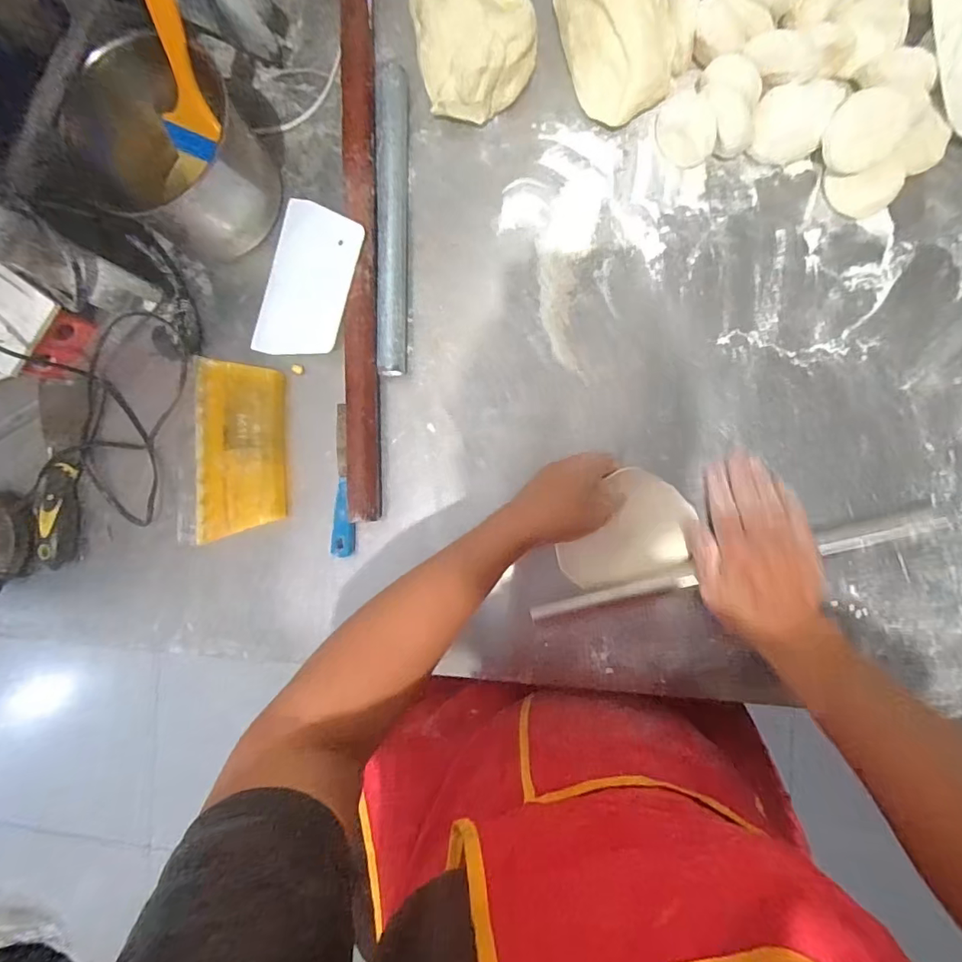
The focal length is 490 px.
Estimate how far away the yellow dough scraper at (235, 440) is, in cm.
49.1
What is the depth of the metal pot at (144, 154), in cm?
46.3
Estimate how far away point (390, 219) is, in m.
0.46
